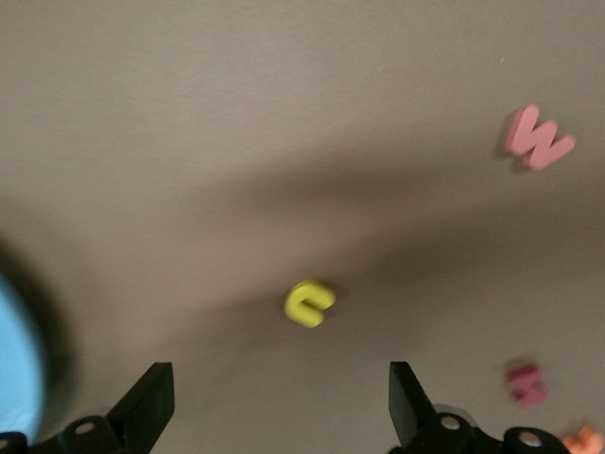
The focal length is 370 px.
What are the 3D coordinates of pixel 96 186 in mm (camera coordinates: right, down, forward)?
(-117, -25, 205)

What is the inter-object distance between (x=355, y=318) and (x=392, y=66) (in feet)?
0.48

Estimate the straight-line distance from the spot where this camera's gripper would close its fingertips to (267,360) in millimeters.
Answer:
77

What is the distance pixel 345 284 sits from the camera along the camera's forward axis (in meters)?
0.22

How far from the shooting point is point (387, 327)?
232 millimetres

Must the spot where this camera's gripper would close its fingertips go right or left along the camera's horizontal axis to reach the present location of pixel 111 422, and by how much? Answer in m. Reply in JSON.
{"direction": "left", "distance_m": 0.049}

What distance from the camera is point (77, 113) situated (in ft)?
0.64

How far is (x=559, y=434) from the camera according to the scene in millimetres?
257

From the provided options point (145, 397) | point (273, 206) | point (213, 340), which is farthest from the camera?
point (213, 340)

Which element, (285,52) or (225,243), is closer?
(285,52)

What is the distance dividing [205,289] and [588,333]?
0.25 metres

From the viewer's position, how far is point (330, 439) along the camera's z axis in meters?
0.25

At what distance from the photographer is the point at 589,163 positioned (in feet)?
0.68

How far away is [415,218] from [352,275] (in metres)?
0.05

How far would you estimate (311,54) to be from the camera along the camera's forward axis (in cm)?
18.9

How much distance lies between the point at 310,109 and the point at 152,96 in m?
0.08

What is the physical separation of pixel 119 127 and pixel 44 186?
2.20 inches

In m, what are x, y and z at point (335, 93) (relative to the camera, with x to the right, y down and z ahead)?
(0.016, -0.073, 0.195)

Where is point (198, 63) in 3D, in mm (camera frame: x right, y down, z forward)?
(-56, -87, 189)

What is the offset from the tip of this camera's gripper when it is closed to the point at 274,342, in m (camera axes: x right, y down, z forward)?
(-0.009, 0.009, 0.069)

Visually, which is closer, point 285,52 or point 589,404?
point 285,52

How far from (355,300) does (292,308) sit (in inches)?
1.57

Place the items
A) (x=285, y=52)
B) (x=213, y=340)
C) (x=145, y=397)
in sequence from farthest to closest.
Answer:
1. (x=213, y=340)
2. (x=285, y=52)
3. (x=145, y=397)

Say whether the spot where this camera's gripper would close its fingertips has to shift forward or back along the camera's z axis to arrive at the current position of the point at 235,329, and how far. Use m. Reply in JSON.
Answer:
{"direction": "forward", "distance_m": 0.066}

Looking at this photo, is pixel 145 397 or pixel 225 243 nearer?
pixel 145 397

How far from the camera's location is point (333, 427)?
0.25m

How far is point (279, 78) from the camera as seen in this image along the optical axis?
19.2 cm
